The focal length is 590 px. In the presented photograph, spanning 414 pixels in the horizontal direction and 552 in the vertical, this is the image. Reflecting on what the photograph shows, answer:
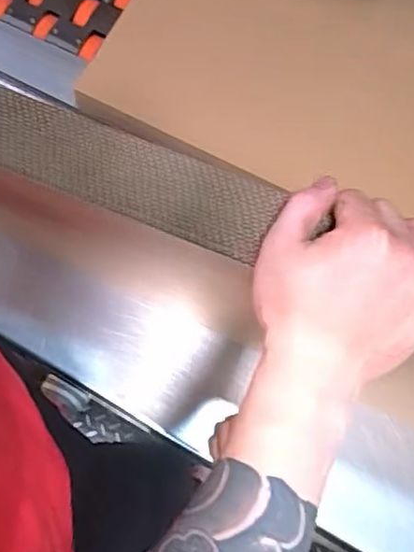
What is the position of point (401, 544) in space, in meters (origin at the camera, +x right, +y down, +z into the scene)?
(0.209, 0.292, 0.773)

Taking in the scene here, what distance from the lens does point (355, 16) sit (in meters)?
0.986

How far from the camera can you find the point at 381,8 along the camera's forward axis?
3.188 feet

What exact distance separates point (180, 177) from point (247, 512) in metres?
0.204

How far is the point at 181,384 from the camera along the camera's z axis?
0.778 metres

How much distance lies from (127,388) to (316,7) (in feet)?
2.255

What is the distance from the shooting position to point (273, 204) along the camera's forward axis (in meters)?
0.409

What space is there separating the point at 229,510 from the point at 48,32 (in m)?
0.937

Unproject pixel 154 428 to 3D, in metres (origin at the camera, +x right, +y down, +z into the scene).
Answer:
(-0.070, 0.179, 0.764)

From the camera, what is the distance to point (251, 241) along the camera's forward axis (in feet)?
1.333

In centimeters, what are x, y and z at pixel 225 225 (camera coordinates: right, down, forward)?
(1.1, -3.6, 40.6)

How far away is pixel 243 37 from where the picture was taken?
102.5cm

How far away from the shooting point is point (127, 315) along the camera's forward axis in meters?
0.787

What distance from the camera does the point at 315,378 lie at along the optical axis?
0.360 metres

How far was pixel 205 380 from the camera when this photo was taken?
30.85 inches

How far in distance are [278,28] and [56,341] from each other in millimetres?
651
